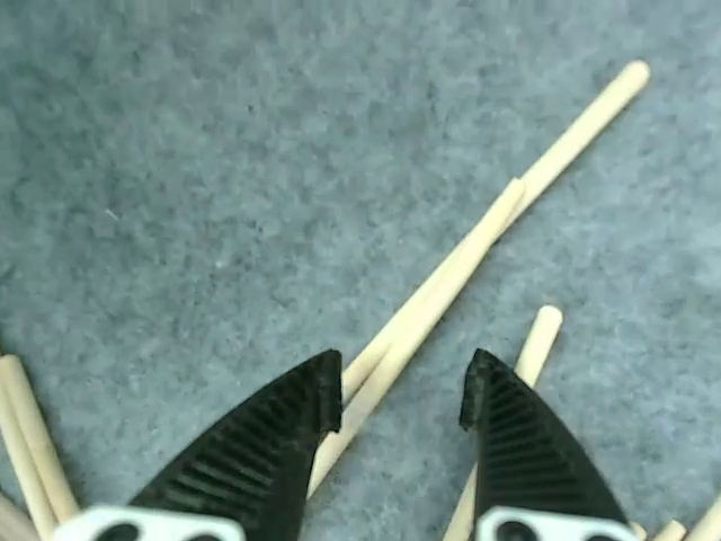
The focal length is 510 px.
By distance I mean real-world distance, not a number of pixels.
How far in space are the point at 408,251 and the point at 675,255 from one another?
0.062 m

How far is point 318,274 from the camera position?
132mm

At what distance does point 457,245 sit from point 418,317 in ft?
0.067

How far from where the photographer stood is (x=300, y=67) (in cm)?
12.2

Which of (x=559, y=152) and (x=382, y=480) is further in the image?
(x=382, y=480)

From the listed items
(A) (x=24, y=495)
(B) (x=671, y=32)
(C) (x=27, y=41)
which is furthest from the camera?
(A) (x=24, y=495)

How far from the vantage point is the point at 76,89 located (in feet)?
0.434

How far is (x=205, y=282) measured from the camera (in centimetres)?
13.7

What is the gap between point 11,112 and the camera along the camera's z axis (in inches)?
5.37

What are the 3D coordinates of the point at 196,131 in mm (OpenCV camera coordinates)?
(-45, -36, 129)

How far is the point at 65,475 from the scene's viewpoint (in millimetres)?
158

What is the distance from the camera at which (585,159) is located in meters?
0.117

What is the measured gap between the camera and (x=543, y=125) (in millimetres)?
117

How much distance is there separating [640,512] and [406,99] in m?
0.120

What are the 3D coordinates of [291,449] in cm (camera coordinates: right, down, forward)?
(-1.5, 3.3, 9.5)

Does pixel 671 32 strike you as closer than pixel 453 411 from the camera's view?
Yes

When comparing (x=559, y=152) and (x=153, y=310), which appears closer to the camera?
(x=559, y=152)

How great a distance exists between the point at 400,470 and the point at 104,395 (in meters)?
0.089

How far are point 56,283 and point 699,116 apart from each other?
169 millimetres

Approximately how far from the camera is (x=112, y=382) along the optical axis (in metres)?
0.148

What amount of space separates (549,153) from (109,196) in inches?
4.45

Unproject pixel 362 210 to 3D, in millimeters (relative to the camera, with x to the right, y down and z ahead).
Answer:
(-3, -15, 127)

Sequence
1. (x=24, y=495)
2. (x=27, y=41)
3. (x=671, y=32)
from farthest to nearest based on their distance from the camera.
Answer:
(x=24, y=495), (x=27, y=41), (x=671, y=32)
